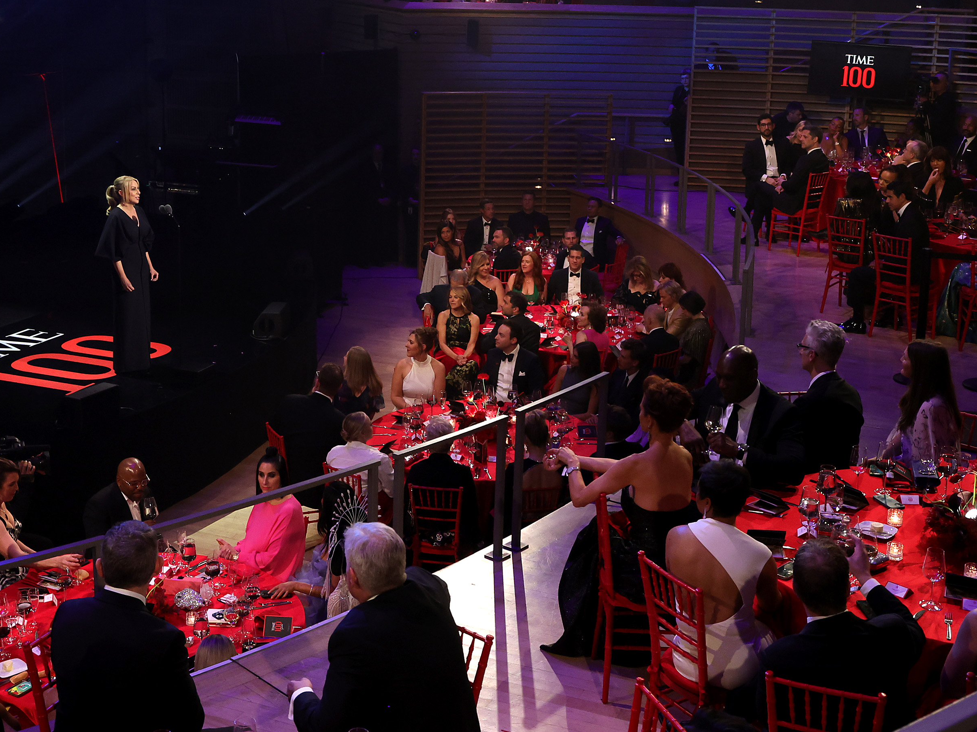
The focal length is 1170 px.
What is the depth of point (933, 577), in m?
4.215
